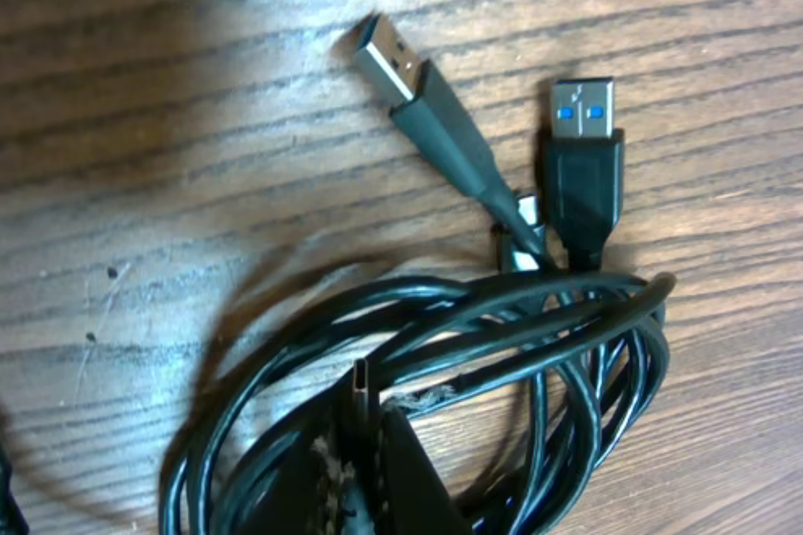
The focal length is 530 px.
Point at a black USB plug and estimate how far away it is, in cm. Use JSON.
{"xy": [583, 148], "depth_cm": 11.7}
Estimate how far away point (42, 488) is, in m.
0.118
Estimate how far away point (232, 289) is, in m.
0.112
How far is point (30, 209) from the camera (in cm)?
9.2
